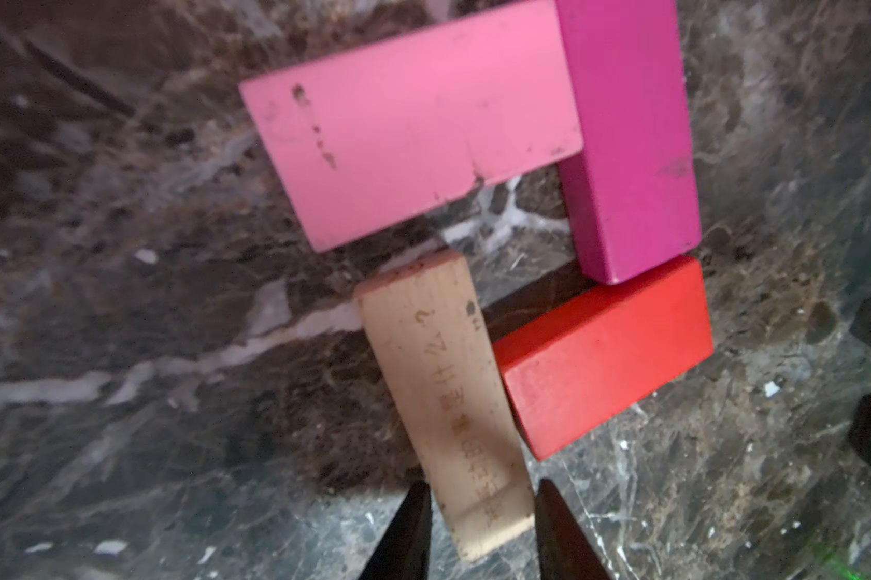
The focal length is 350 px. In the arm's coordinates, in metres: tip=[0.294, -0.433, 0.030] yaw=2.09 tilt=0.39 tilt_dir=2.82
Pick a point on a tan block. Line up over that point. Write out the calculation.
Tan block: pixel (447, 397)
Spot straight below the gripper: (479, 498)
Error right in the image ≈ -0.009 m
Error up in the image ≈ 0.031 m
Image right, in the arm's axes = (cos(yaw), sin(yaw)) = (cos(2.09), sin(2.09)) = (-0.496, 0.868)
Image up, in the arm's axes = (-sin(yaw), cos(yaw)) = (-0.868, -0.496)
Move = error right × image right + error up × image up = -0.009 × (-0.496, 0.868) + 0.031 × (-0.868, -0.496) = (-0.022, -0.023) m
Goal = tip + move = (0.294, -0.433) + (-0.022, -0.023) = (0.272, -0.456) m
Distance to move = √((-0.022)² + (-0.023)²) = 0.032 m
Lined up already (within 0.02 m)? 0.032 ≥ 0.02, so no
